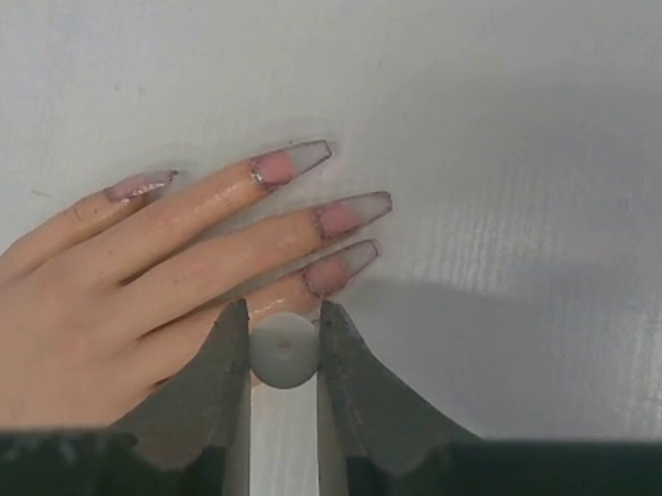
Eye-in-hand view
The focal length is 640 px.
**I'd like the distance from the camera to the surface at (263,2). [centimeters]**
21.3 centimeters

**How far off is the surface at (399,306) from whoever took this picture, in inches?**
7.6 inches

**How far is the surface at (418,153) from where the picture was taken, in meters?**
0.191 meters

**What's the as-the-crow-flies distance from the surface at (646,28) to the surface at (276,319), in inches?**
4.9 inches

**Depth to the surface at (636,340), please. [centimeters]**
16.8 centimeters

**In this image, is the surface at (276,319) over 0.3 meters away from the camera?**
no

